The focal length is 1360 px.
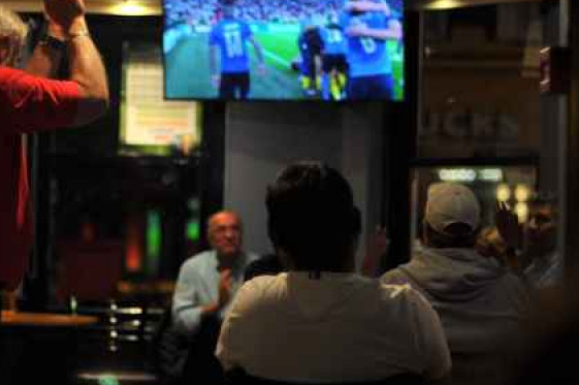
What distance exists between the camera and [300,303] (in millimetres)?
2452

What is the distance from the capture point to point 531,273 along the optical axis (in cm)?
486

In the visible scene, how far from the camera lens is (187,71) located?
24.2 feet

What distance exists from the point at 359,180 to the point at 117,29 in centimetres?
168

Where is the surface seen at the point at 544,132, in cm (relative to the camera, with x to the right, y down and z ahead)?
(134, -31, 721)

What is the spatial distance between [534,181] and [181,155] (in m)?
2.07

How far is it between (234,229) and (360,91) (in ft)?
3.34

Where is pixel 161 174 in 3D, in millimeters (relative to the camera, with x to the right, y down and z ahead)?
(-754, -103, 8020)

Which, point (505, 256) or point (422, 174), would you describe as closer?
point (505, 256)

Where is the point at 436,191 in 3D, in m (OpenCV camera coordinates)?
(0.44, 0.00, 4.13)

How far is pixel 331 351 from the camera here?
2375 millimetres

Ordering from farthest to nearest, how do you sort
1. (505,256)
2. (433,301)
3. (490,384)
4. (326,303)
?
(505,256) > (433,301) > (326,303) > (490,384)

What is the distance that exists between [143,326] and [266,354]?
5.18m

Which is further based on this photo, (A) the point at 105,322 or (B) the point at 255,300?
(A) the point at 105,322

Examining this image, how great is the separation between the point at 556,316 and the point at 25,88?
2.66 metres

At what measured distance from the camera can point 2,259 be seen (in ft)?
10.7

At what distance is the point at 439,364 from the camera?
8.06 feet

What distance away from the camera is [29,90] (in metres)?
3.26

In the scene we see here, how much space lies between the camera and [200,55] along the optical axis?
738 centimetres

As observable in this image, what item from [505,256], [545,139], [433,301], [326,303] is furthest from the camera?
[545,139]

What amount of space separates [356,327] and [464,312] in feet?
4.60

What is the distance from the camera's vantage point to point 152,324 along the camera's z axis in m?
7.64
